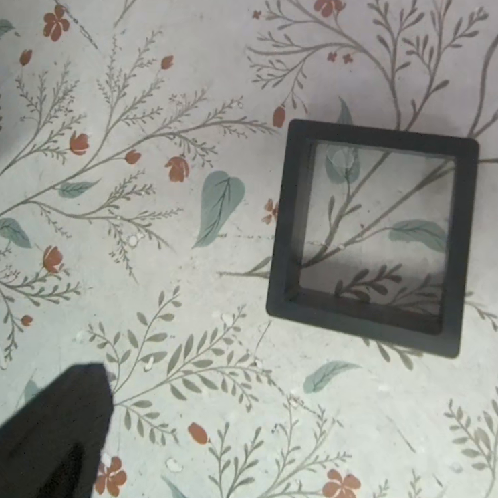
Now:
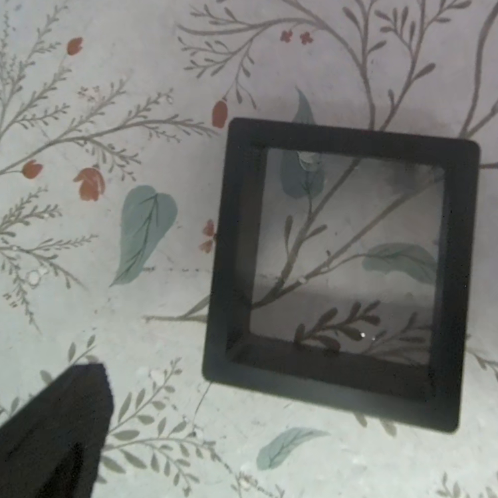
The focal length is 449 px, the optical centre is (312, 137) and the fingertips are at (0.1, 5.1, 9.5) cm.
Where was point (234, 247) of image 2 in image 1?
[291, 219]
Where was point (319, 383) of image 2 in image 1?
[354, 319]
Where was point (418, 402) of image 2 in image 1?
[429, 335]
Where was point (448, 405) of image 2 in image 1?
[451, 336]
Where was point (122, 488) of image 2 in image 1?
[198, 405]
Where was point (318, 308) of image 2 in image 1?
[353, 268]
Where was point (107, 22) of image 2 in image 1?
[193, 44]
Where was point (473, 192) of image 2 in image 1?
[474, 181]
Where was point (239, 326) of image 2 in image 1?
[291, 281]
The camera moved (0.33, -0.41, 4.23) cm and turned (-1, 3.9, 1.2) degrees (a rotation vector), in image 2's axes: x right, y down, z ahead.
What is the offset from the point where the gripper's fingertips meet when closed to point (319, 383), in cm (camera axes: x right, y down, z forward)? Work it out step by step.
Match in image 1: (354, 319)
Lens distortion: small
Corrected for the turn = (354, 319) rotated by (1, -3.9, -1.2) degrees = (327, 309)
Parallax in y = 309 - 383 = -74 px
Pixels from centre = 309 - 137 = 172 px
Depth = (focal length * move down - pixels from centre * move ahead) / parallax = (449 * (-0.41) - 172 * 4.23) / (-74) = (-184.09 - 727.56) / (-74) = -911.65 / (-74) = 12.3 cm
Right of the camera: about 0.2 cm
Down from the camera: about 6.3 cm
Offset = (right, down, depth) - fingertips = (0.2, 6.3, 12.3) - (0.1, 5.1, 9.5) = (0.1, 1.2, 2.8) cm
Would the fingertips close on that exact spot? no
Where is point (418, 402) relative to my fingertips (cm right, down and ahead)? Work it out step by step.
Match in image 1: (429, 335)
Lens distortion: small
Corrected for the turn = (429, 335) rotated by (1, -3.9, -1.2) degrees = (400, 321)
Parallax in y = 321 - 402 = -81 px
Pixels from centre = 321 - 137 = 184 px
Depth = (focal length * move down - pixels from centre * move ahead) / parallax = (449 * (-0.41) - 184 * 4.23) / (-81) = (-184.09 - 778.32) / (-81) = -962.41 / (-81) = 11.9 cm
Right of the camera: about 2.8 cm
Down from the camera: about 6.6 cm
Offset = (right, down, depth) - fingertips = (2.8, 6.6, 11.9) - (0.1, 5.1, 9.5) = (2.7, 1.5, 2.4) cm
Would the fingertips close on that exact spot? no
